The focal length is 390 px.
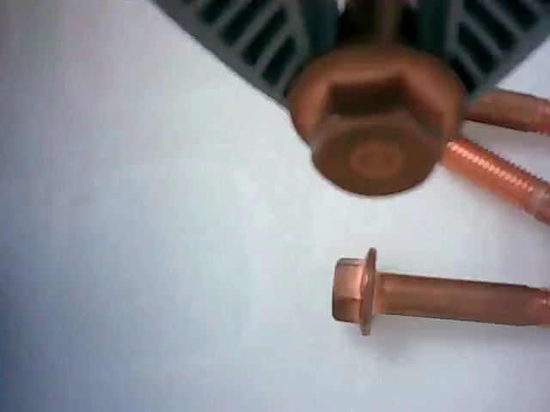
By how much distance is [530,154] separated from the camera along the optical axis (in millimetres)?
202

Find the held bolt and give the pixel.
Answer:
(378, 130)
